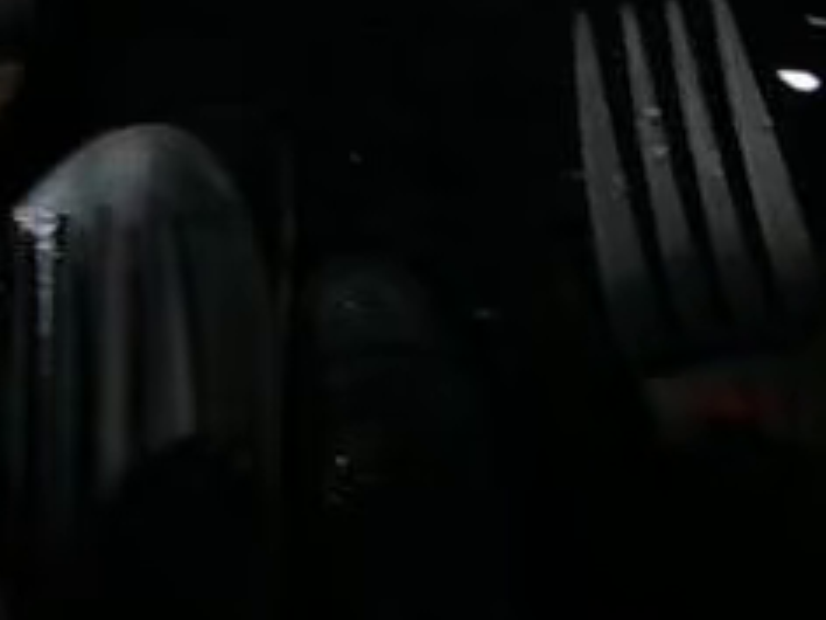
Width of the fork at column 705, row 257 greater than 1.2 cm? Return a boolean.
true
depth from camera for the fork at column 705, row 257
It's roughly 6.3 in from the lens.
